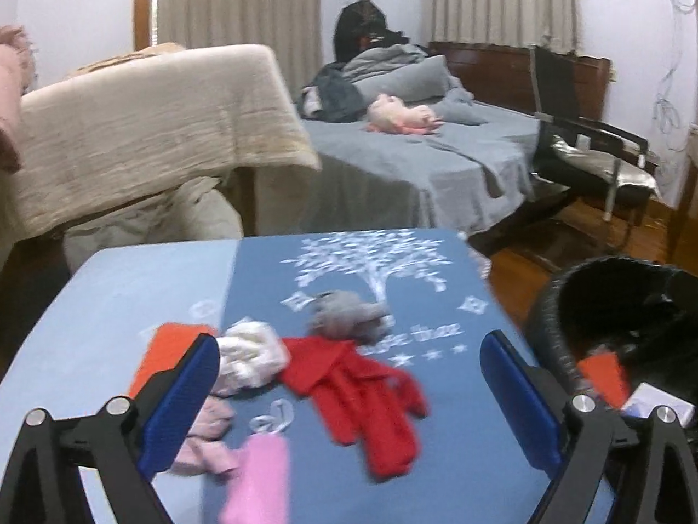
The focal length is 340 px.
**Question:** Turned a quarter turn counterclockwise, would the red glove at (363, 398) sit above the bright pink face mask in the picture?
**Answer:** yes

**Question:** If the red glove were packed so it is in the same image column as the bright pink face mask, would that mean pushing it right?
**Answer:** no

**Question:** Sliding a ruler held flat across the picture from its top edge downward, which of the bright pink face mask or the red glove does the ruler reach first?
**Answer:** the red glove

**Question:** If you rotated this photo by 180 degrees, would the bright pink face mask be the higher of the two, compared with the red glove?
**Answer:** yes

